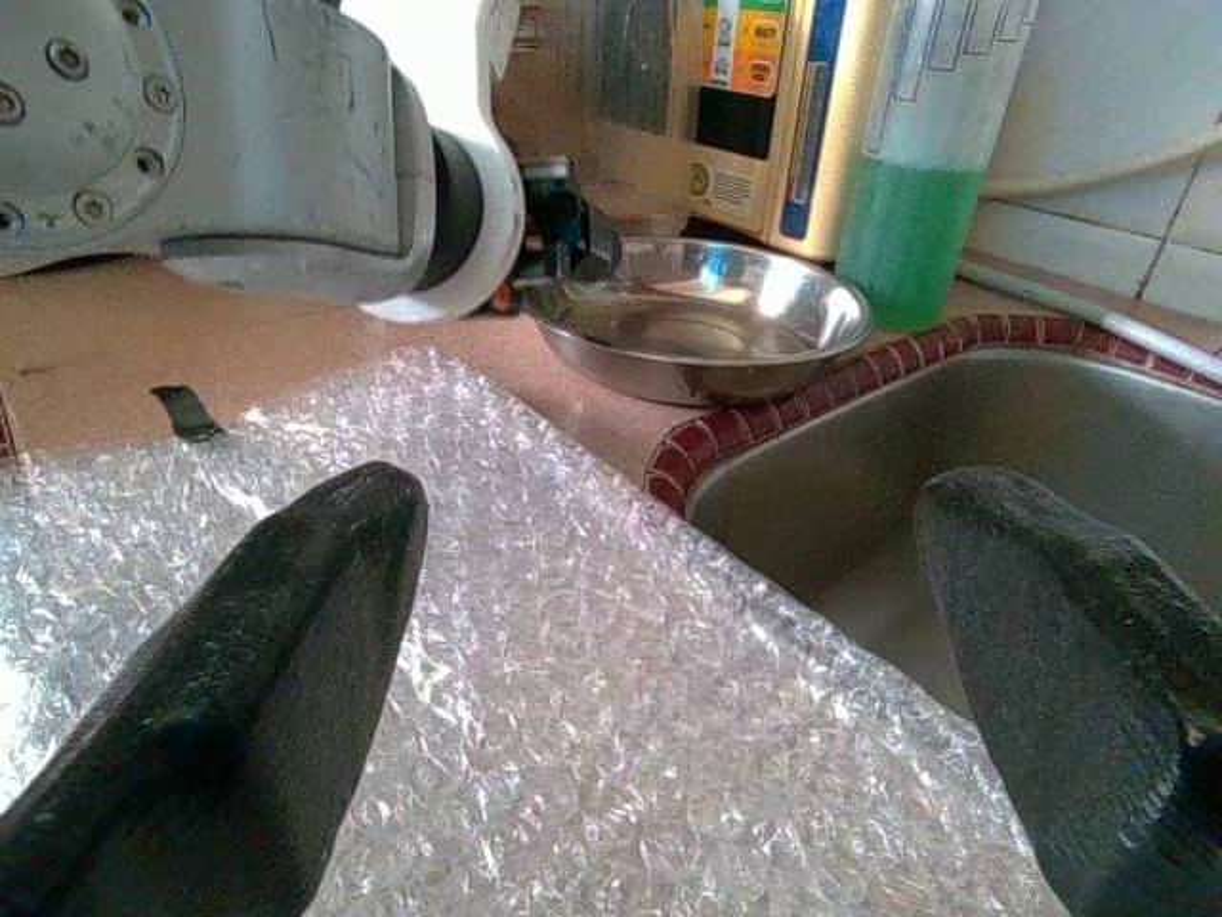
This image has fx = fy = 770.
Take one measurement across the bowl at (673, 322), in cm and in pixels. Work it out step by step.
Real size ≈ 14.5 cm
Edge pixels: (539, 322), (869, 322)
Size in pixels = 869 − 539 = 330 px
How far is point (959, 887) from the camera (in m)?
0.129
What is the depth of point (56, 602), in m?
0.181
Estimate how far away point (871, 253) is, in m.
0.381
